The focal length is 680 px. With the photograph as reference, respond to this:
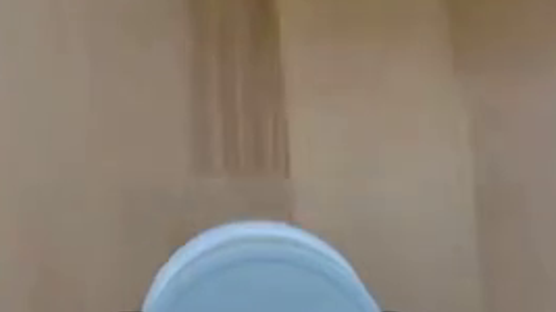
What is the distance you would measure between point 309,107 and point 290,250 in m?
0.10

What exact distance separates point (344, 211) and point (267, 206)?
0.02m

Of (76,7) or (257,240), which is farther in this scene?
(76,7)

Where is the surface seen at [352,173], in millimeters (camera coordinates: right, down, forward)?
(19, 5, 184)

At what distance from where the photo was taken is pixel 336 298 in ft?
0.30

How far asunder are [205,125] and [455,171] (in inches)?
2.64

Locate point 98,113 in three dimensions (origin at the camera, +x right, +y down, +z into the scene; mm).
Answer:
(-51, -12, 189)

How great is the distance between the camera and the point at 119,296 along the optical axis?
18.1cm

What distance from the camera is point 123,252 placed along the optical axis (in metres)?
0.18

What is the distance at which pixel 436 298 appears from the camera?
7.02 inches

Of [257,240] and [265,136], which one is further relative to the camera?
[265,136]

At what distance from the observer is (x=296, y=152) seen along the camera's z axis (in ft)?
0.61

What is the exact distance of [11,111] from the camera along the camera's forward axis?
7.48 inches

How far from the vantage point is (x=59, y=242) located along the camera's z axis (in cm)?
18.4

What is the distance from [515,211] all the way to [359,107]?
0.157ft

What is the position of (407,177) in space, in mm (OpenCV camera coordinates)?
(33, 6, 183)

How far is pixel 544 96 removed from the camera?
0.608ft

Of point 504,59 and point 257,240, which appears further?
point 504,59

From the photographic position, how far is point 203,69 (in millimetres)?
191

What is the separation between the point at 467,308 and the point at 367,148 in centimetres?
4.8
